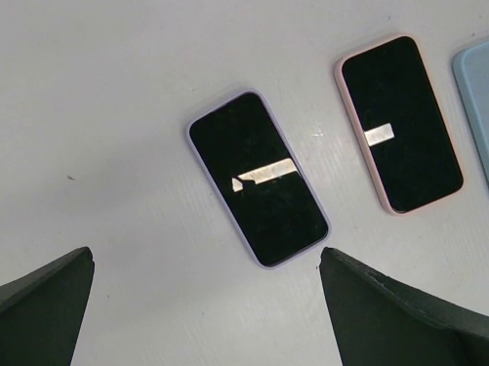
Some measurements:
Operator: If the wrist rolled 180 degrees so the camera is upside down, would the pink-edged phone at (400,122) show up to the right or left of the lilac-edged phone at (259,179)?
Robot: Left
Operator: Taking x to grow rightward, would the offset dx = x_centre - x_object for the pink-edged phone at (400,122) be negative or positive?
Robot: Negative
